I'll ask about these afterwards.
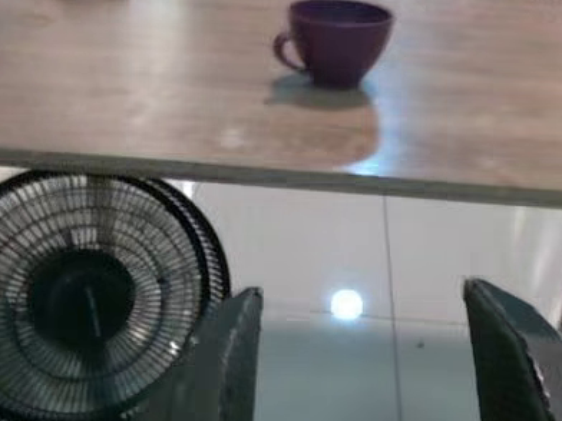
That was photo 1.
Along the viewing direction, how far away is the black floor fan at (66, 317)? approx. 65.5 centimeters
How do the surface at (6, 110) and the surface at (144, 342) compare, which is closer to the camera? the surface at (6, 110)
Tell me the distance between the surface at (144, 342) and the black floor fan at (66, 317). approx. 8.8 centimeters
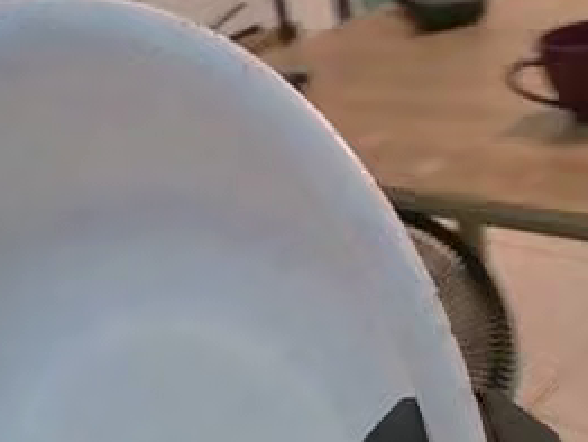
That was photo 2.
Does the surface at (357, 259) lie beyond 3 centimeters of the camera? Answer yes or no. yes
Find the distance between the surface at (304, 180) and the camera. approx. 8.9 centimeters
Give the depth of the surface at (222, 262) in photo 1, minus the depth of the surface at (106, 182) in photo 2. 55.1 centimeters
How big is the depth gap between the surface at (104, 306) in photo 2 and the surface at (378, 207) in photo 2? approx. 5.5 centimeters
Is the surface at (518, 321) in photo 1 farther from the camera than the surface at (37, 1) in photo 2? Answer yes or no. no
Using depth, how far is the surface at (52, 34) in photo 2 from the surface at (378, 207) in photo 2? approx. 5.2 centimeters
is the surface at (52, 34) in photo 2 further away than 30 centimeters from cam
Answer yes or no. no
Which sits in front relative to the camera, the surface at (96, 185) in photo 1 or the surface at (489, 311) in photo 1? the surface at (489, 311) in photo 1
